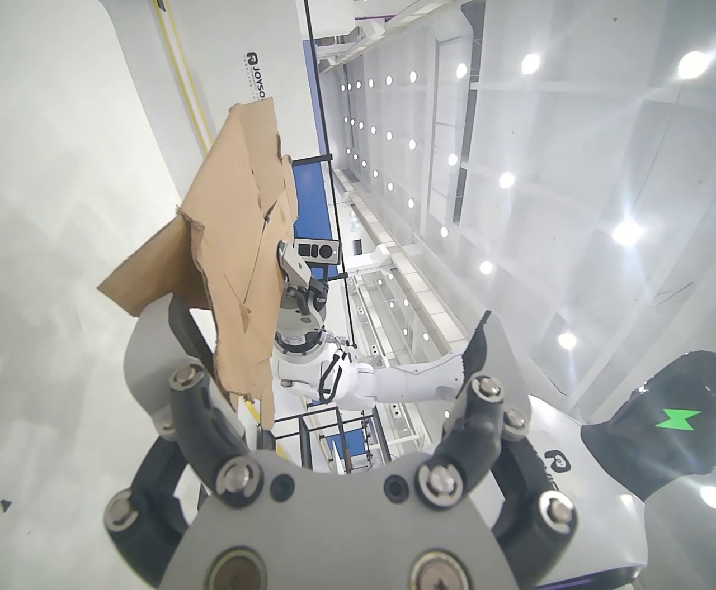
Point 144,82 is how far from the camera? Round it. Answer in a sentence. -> Point 144,82 lies at roughly 154 cm from the camera.
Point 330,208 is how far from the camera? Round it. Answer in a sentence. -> Point 330,208 lies at roughly 338 cm from the camera.
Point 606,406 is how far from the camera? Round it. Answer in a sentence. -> Point 606,406 lies at roughly 338 cm from the camera.
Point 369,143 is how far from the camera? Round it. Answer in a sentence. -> Point 369,143 lies at roughly 726 cm from the camera.
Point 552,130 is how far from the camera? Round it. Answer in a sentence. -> Point 552,130 lies at roughly 333 cm from the camera.
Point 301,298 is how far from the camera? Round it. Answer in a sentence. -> Point 301,298 lies at roughly 27 cm from the camera.
